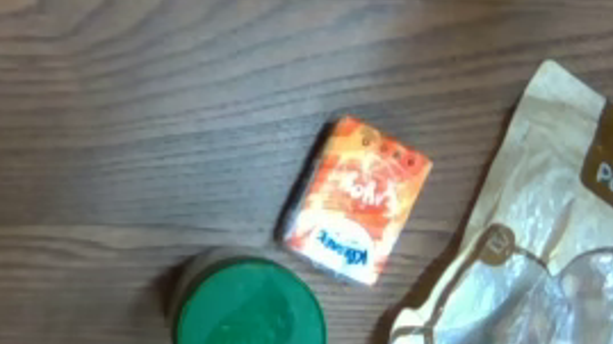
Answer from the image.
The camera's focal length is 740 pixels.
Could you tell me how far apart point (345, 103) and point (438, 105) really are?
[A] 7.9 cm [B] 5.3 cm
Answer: B
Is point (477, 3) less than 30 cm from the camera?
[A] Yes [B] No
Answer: B
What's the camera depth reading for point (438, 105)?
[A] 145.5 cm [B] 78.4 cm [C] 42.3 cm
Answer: C
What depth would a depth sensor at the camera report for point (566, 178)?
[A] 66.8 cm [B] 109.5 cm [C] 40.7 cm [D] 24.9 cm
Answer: C
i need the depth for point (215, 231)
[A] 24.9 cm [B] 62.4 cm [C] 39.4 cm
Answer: C
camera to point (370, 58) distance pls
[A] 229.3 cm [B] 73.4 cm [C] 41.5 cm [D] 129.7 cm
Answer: C
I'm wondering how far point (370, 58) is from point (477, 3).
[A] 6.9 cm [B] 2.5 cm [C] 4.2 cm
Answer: A
